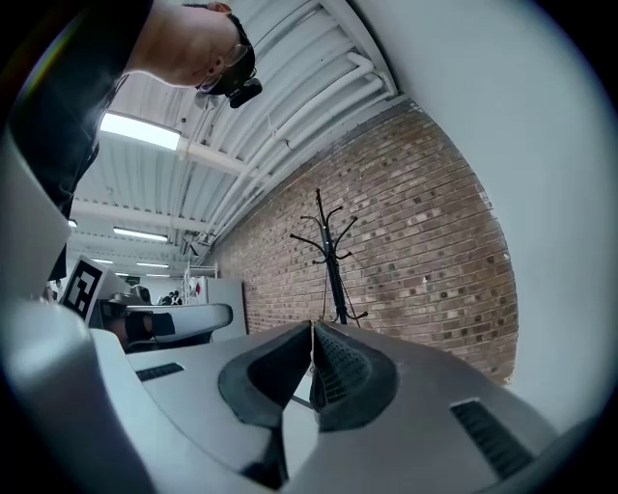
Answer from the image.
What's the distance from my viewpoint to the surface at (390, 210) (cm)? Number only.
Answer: 88.4
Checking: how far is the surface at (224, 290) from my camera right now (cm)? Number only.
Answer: 175.8
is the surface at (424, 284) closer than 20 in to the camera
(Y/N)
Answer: N
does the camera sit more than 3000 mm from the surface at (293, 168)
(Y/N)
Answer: N
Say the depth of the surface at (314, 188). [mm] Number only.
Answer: 1350
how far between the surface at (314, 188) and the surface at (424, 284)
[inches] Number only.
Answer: 46.9
